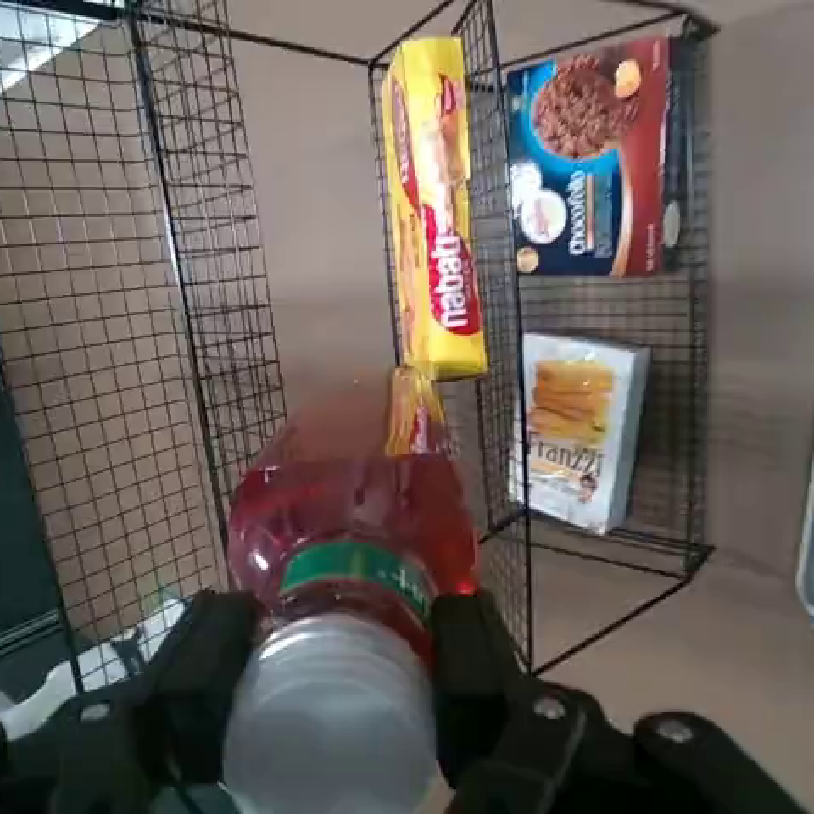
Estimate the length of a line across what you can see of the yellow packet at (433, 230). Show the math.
Actual size: about 19.5 cm
Endpoints: (418, 40), (445, 378)
Apparent size = sqrt((445 - 418)^2 + (378 - 40)^2) = 339 px
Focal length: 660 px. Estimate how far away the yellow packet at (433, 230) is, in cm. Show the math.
Depth = focal length * actual size / apparent size = 660 * 19.5 / 339 = 38.0 cm
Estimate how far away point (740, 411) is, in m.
0.508
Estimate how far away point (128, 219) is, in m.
1.027
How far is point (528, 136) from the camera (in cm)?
49.9
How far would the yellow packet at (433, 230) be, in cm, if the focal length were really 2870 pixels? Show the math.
Depth = focal length * actual size / apparent size = 2870 * 19.5 / 339 = 165.1 cm
